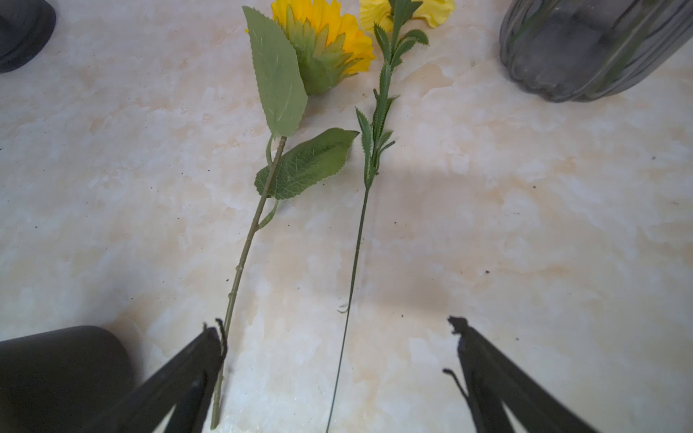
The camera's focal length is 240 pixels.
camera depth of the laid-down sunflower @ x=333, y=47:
0.177 m
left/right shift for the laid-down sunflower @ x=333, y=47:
left by 0.006 m
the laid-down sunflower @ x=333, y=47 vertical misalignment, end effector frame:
up by 0.107 m
